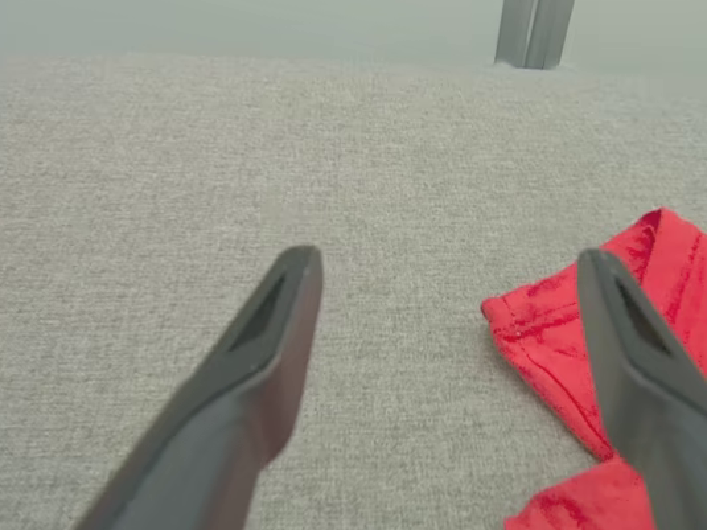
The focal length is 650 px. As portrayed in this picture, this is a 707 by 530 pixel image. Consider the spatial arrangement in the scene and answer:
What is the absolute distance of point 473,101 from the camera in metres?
0.35

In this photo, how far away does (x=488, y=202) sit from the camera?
267mm

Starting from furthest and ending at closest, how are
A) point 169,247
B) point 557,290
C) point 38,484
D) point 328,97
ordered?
point 328,97, point 169,247, point 557,290, point 38,484

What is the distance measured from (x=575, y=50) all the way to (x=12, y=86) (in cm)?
56.1

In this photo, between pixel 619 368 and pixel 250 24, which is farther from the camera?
pixel 250 24

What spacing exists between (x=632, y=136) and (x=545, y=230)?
4.20 inches

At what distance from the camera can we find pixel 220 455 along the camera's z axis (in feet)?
0.24

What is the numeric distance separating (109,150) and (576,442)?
0.753 ft

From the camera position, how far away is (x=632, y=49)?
68.4 cm

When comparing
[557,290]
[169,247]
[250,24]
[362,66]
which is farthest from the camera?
[250,24]

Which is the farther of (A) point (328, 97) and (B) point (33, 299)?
(A) point (328, 97)

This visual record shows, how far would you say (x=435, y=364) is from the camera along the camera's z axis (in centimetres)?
20.5

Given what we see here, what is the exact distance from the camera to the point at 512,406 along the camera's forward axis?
19.3cm

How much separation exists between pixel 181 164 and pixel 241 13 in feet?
1.44

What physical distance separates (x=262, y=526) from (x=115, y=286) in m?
0.10

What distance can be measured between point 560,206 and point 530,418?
0.357 feet

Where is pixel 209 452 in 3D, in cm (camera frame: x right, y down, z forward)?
(-1.5, 2.0, 7.3)

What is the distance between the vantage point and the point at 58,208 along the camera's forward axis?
0.26m

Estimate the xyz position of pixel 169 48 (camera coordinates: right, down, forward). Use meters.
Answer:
(-0.191, -0.229, 0.693)

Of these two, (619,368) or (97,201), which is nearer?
(619,368)

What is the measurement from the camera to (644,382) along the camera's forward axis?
78mm

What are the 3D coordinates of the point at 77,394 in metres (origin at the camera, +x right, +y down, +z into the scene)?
(-0.079, 0.037, 0.199)

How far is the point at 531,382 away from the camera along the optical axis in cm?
19.1
